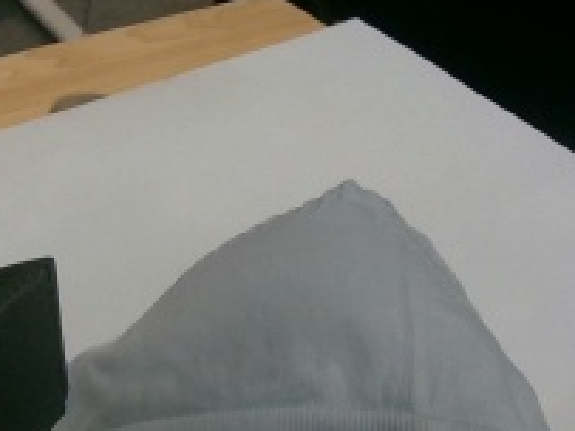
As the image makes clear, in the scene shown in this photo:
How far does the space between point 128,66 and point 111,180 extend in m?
0.151

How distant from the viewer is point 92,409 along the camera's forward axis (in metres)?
0.186

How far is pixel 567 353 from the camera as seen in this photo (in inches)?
12.12

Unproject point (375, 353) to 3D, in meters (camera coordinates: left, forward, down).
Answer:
(-0.023, 0.162, 0.037)

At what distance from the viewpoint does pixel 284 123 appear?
1.323 ft

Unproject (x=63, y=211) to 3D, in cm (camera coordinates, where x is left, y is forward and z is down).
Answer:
(11.2, 30.9, -0.2)

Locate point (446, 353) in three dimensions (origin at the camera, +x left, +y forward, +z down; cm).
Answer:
(-4.3, 16.5, 3.8)

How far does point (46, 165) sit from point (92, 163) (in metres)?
0.023

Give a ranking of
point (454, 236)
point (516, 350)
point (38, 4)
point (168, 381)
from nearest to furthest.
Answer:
point (168, 381), point (516, 350), point (454, 236), point (38, 4)

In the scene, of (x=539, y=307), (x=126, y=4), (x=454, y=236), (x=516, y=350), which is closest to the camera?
(x=516, y=350)

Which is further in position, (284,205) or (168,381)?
(284,205)

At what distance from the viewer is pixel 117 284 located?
0.282 meters

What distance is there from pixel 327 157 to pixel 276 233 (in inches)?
7.74

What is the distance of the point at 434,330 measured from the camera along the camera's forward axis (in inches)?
6.68

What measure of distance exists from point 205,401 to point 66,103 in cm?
29.7

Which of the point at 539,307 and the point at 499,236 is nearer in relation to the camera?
the point at 539,307

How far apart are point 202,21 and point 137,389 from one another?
40.6 cm

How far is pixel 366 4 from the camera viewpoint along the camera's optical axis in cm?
112.1

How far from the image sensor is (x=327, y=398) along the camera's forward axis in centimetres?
15.7

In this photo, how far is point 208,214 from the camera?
1.076ft

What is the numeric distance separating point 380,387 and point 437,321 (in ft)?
0.091

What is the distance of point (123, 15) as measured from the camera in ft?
5.765

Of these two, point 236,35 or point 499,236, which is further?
point 236,35
